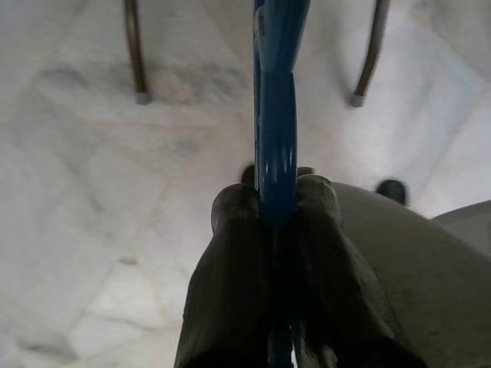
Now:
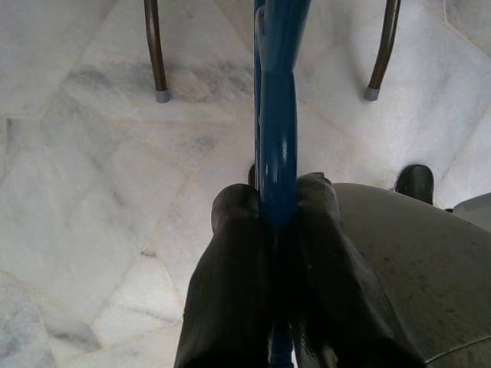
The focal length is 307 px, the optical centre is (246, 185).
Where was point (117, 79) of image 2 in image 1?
[95, 78]
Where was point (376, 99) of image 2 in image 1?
[361, 105]
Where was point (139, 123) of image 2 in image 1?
[118, 125]
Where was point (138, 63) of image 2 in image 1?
[117, 62]
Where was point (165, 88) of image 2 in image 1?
[146, 89]
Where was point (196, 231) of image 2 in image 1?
[177, 237]
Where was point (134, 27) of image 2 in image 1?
[113, 24]
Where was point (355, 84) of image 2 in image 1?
[341, 90]
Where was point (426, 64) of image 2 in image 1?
[410, 72]
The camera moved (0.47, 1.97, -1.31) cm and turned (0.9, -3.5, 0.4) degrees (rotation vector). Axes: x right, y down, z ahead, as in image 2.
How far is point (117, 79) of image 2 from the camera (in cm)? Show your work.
In image 1: (95, 78)
Lens distortion: small
Corrected for the turn = (95, 78) rotated by (-0.9, 3.5, -0.4) degrees = (118, 87)
Shift in y = 87 - 79 = 8 px, too small to triangulate
Estimated depth ≈ 57.9 cm
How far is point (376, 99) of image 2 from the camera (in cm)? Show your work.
In image 1: (361, 105)
Lens distortion: small
Corrected for the turn = (361, 105) rotated by (-0.9, 3.5, -0.4) degrees = (382, 107)
Shift in y = 107 - 99 = 8 px, too small to triangulate
Estimated depth ≈ 57.4 cm
